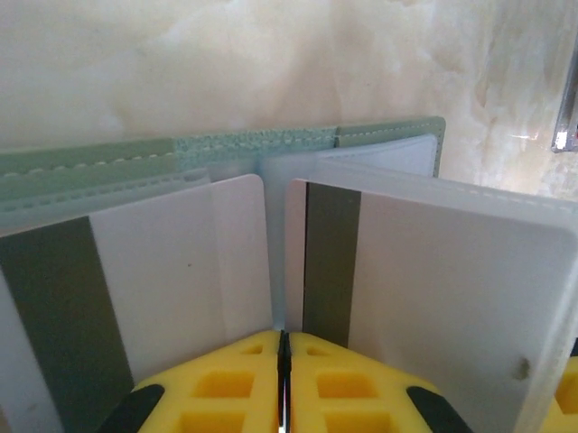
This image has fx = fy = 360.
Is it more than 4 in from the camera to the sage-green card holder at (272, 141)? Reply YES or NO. NO
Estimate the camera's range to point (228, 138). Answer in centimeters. 7.7 cm
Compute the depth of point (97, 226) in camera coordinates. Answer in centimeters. 6.0 cm
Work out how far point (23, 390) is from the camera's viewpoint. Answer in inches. 2.3 in
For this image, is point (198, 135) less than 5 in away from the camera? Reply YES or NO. YES
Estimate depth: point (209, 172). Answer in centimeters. 7.6 cm
